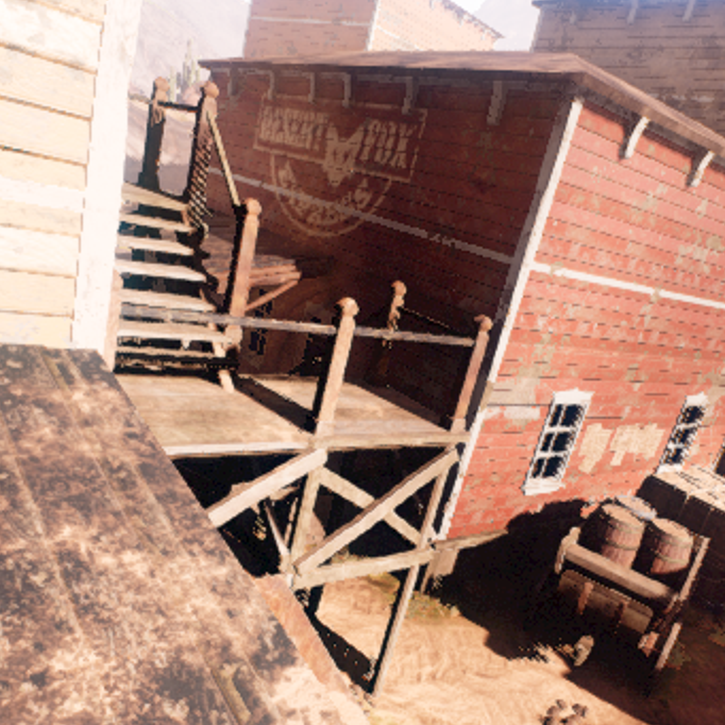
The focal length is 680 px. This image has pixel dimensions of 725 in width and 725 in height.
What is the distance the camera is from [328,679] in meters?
2.19

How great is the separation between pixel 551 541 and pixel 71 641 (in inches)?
429

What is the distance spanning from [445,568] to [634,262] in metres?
5.32

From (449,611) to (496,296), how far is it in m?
4.59

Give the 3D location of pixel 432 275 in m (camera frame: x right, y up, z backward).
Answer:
(1.01, 1.20, -9.94)

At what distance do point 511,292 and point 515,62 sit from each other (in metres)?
3.28

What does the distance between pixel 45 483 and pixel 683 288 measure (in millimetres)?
10787

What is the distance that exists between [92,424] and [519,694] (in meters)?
7.20

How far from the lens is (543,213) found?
8548 mm

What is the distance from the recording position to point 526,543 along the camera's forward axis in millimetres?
11233

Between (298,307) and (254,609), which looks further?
(298,307)

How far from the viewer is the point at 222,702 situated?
6.15ft

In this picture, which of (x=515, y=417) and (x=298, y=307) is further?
(x=298, y=307)

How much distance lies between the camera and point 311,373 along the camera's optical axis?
882cm

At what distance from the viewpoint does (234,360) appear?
22.1ft

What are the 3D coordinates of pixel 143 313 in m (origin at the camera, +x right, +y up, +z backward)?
(-1.47, 0.30, -4.64)

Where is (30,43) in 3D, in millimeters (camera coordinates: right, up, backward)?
(-1500, 1420, -3276)

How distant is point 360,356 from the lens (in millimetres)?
11178

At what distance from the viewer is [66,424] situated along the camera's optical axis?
3027 mm

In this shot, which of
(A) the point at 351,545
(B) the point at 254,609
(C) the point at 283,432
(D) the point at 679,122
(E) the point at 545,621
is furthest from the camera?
(A) the point at 351,545

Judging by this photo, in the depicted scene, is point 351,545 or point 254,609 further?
point 351,545

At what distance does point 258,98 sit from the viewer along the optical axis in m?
14.1

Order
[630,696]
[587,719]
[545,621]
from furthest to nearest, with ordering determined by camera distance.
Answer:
[545,621] → [630,696] → [587,719]
